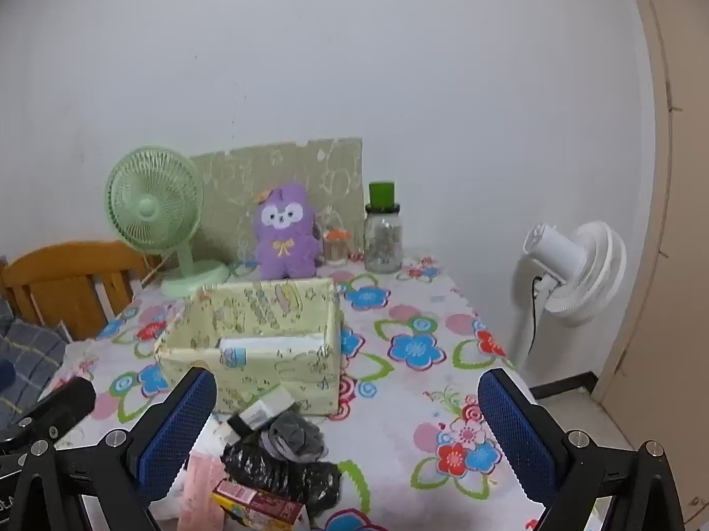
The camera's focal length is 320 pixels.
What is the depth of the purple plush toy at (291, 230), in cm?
69.4
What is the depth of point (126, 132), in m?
0.61
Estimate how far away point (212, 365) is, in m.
0.29
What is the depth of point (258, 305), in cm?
42.6
